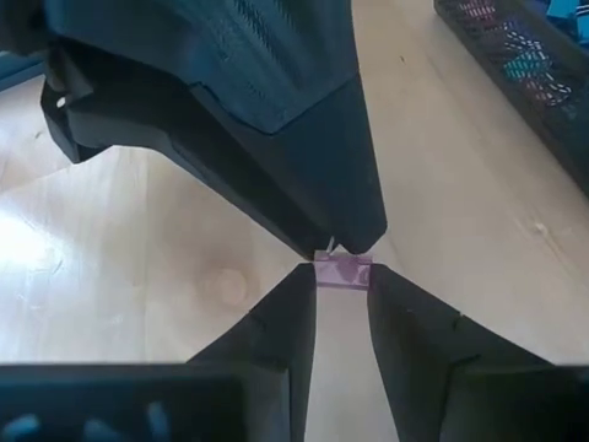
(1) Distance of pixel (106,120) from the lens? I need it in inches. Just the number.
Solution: 4.0
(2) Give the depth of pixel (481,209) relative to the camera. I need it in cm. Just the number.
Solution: 12.1
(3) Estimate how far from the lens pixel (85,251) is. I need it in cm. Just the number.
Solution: 16.7
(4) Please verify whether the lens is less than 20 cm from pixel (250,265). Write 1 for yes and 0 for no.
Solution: 1
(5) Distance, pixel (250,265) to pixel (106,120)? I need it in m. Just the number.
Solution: 0.063
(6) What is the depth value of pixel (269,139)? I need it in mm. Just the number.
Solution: 81
